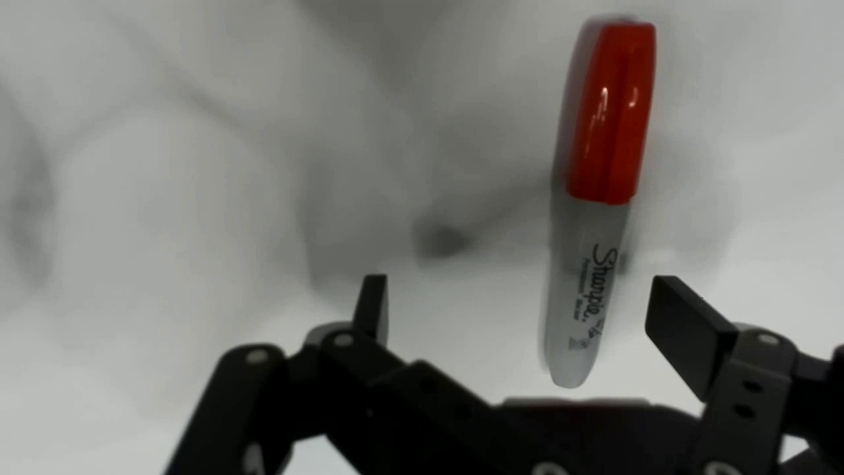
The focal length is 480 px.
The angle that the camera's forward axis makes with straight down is 30°.
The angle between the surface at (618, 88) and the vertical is 67°.
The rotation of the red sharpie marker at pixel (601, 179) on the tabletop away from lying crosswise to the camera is 89°.
